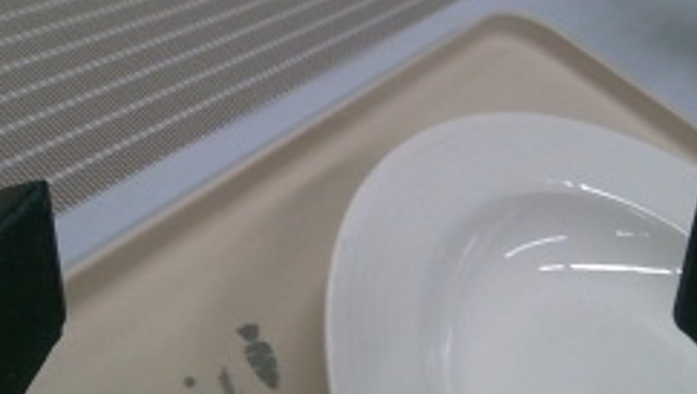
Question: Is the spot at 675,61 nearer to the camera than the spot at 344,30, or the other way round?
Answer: That would be the spot at 344,30.

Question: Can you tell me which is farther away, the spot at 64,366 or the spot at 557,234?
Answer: It's the spot at 557,234.

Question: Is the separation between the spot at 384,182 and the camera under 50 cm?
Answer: yes

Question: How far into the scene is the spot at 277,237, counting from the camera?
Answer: The camera is 20.4 cm from the spot at 277,237.

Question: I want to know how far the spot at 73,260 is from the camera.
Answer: Somewhere near 17.7 cm.

